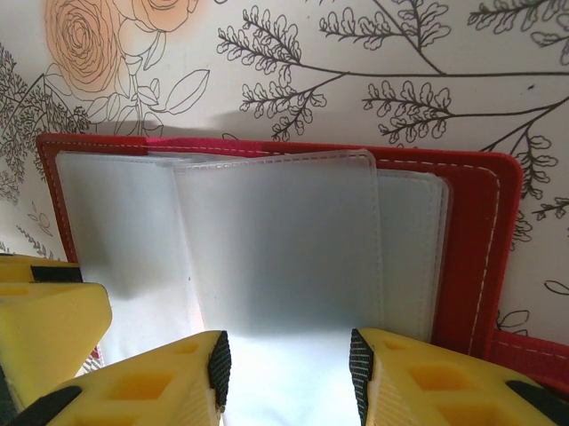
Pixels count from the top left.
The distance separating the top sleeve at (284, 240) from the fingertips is 3cm.
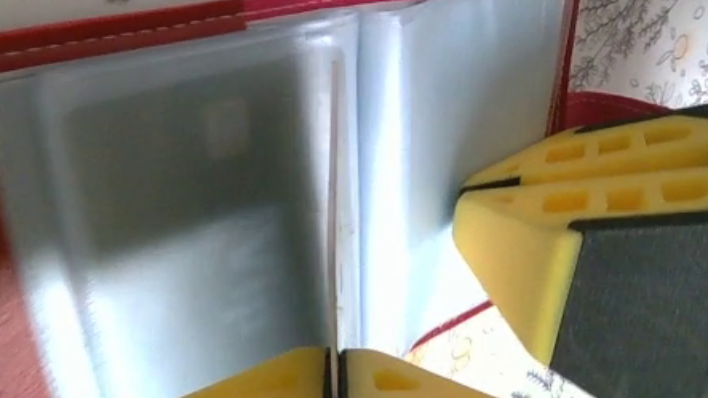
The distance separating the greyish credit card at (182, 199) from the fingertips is 4cm.
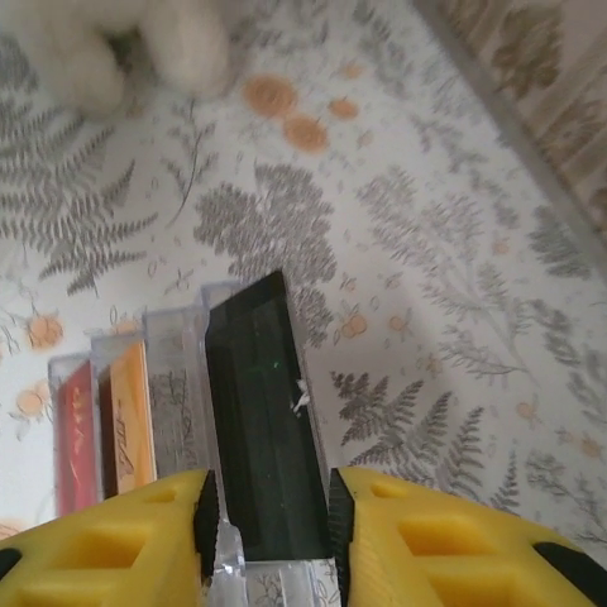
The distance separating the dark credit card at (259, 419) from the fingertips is 7cm.
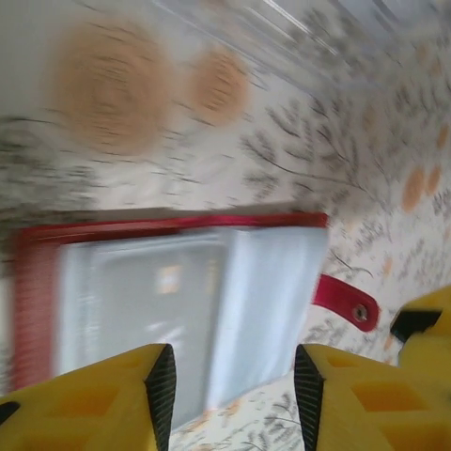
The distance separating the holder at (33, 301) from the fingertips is 7cm.
